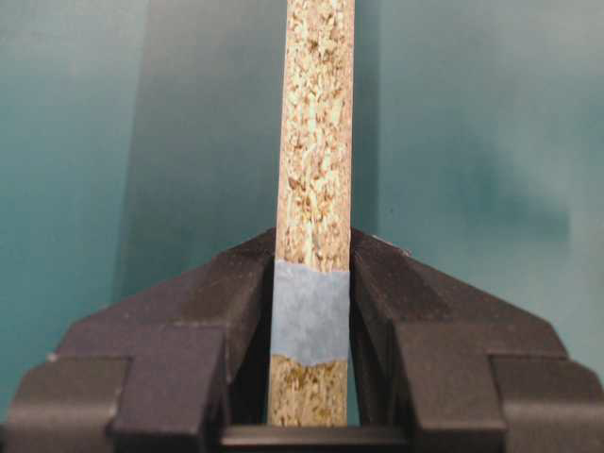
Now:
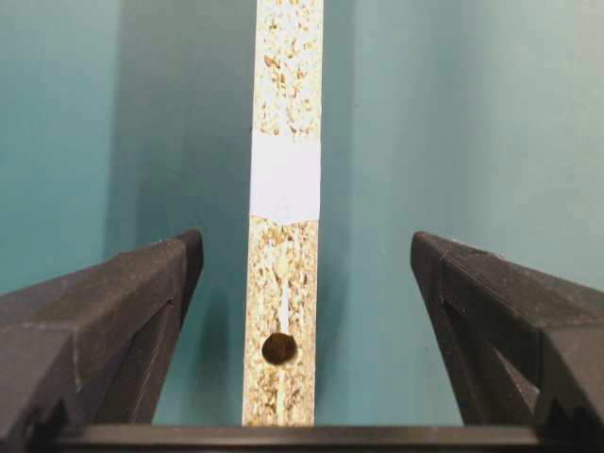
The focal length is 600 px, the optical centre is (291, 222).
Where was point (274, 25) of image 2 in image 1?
[299, 145]
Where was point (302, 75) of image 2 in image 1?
[329, 198]
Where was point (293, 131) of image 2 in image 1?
[320, 260]
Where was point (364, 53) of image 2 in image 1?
[390, 158]
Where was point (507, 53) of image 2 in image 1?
[541, 159]
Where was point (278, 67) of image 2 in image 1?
[304, 189]
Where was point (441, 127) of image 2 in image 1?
[472, 238]
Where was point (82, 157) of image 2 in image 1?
[89, 267]
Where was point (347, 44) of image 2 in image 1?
[372, 149]
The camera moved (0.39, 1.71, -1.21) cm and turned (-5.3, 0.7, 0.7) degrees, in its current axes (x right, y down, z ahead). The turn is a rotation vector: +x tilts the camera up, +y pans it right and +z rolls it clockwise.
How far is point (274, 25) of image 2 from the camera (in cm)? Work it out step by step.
In image 1: (299, 145)
Lens distortion: small
Without the rotation = (299, 145) rotated by (5.3, -0.7, -0.7) degrees = (290, 88)
Parallax in y = 88 − 25 = 63 px
Pixels from centre = 88 − 222 = -134 px
Depth = (focal length × move down − pixels from centre × move ahead) ÷ parallax = (600 × 1.71 − (-134) × (-1.21)) ÷ 63 = (1026 − 162.14) ÷ 63 = 863.86 ÷ 63 = 13.7 cm
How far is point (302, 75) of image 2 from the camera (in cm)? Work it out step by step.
In image 1: (329, 198)
Lens distortion: small
Without the rotation = (329, 198) rotated by (5.3, -0.7, -0.7) degrees = (321, 142)
Parallax in y = 142 − 75 = 67 px
Pixels from centre = 142 − 222 = -80 px
Depth = (focal length × move down − pixels from centre × move ahead) ÷ parallax = (600 × 1.71 − (-80) × (-1.21)) ÷ 67 = (1026 − 96.8) ÷ 67 = 929.2 ÷ 67 = 13.9 cm
